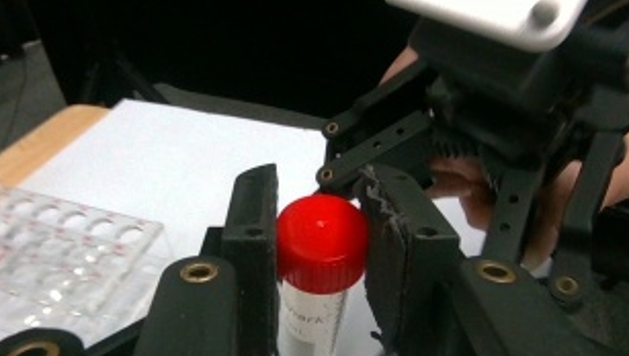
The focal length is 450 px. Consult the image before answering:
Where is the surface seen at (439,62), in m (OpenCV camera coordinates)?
(0.043, -0.040, 0.160)

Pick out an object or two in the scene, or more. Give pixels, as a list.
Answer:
- red cap (320, 240)

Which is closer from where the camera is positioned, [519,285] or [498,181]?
[519,285]

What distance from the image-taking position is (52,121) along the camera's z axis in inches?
22.03

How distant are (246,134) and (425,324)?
43.9cm

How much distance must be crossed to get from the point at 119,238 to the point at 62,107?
5.850 feet

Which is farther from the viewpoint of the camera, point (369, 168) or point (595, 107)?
point (595, 107)

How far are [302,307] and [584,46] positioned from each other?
0.11 meters

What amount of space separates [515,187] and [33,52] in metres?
2.67

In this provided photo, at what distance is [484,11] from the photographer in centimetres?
13.1

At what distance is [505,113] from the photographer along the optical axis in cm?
16.3

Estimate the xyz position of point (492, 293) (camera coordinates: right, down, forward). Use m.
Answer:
(0.026, 0.017, 0.067)

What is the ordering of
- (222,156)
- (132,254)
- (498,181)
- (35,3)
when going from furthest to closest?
1. (35,3)
2. (222,156)
3. (132,254)
4. (498,181)

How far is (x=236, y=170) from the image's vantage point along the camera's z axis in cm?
45.1

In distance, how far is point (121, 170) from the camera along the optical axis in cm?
44.9

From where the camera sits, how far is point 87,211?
0.988ft

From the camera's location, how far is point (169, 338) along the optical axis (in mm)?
55

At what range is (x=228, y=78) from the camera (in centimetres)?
131.8
